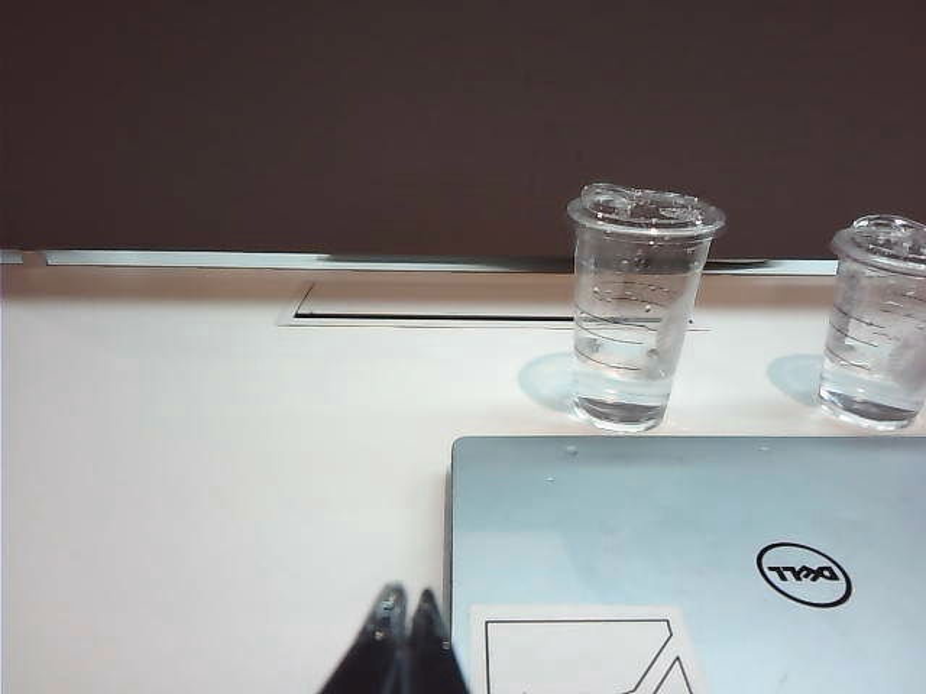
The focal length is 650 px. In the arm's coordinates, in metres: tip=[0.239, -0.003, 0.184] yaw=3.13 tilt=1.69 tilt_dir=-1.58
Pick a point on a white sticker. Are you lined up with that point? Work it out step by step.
White sticker: pixel (531, 649)
Going straight down, the gripper lands: below the picture
Offset right in the picture ≈ 0.031 m
Offset up in the picture ≈ 0.129 m
Picture right, in the arm's axes = (cos(yaw), sin(yaw)) = (cos(3.13), sin(3.13)) = (-1.000, 0.012)
Picture up, in the arm's axes = (-sin(yaw), cos(yaw)) = (-0.012, -1.000)
Move = offset right · picture right + offset up · picture up = 0.031 · (-1.000, 0.012) + 0.129 · (-0.012, -1.000) = (-0.033, -0.129) m
New position = tip + move = (0.239, -0.003) + (-0.033, -0.129) = (0.206, -0.132) m
Distance to move = √((-0.033)² + (-0.129)²) = 0.133 m
Lined up (within 0.02 m)? 0.133 ≥ 0.02, so no
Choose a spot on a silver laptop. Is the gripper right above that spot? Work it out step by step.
Silver laptop: pixel (786, 542)
Going straight down, the gripper lands: below the picture
Offset right in the picture ≈ 0.161 m
Offset up in the picture ≈ 0.195 m
Picture right, in the arm's axes = (cos(yaw), sin(yaw)) = (cos(3.13), sin(3.13)) = (-1.000, 0.012)
Picture up, in the arm's axes = (-sin(yaw), cos(yaw)) = (-0.012, -1.000)
Move = offset right · picture right + offset up · picture up = 0.161 · (-1.000, 0.012) + 0.195 · (-0.012, -1.000) = (-0.163, -0.193) m
New position = tip + move = (0.239, -0.003) + (-0.163, -0.193) = (0.076, -0.196) m
Distance to move = √((-0.163)² + (-0.193)²) = 0.253 m
Lined up (within 0.02 m)? 0.253 ≥ 0.02, so no
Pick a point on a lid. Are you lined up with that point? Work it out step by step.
Lid: pixel (609, 208)
Going straight down, the gripper lands: below the picture
Offset right in the picture ≈ 0.090 m
Offset up in the picture ≈ 0.340 m
Picture right, in the arm's axes = (cos(yaw), sin(yaw)) = (cos(3.13), sin(3.13)) = (-1.000, 0.012)
Picture up, in the arm's axes = (-sin(yaw), cos(yaw)) = (-0.012, -1.000)
Move = offset right · picture right + offset up · picture up = 0.090 · (-1.000, 0.012) + 0.340 · (-0.012, -1.000) = (-0.094, -0.339) m
New position = tip + move = (0.239, -0.003) + (-0.094, -0.339) = (0.145, -0.342) m
Distance to move = √((-0.094)² + (-0.339)²) = 0.352 m
Lined up (within 0.02 m)? 0.352 ≥ 0.02, so no
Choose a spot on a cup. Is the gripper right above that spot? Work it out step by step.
Cup: pixel (641, 239)
Going straight down, the gripper lands: below the picture
Offset right in the picture ≈ 0.104 m
Offset up in the picture ≈ 0.309 m
Picture right, in the arm's axes = (cos(yaw), sin(yaw)) = (cos(3.13), sin(3.13)) = (-1.000, 0.012)
Picture up, in the arm's axes = (-sin(yaw), cos(yaw)) = (-0.012, -1.000)
Move = offset right · picture right + offset up · picture up = 0.104 · (-1.000, 0.012) + 0.309 · (-0.012, -1.000) = (-0.108, -0.308) m
New position = tip + move = (0.239, -0.003) + (-0.108, -0.308) = (0.131, -0.311) m
Distance to move = √((-0.108)² + (-0.308)²) = 0.326 m
Lined up (within 0.02 m)? 0.326 ≥ 0.02, so no
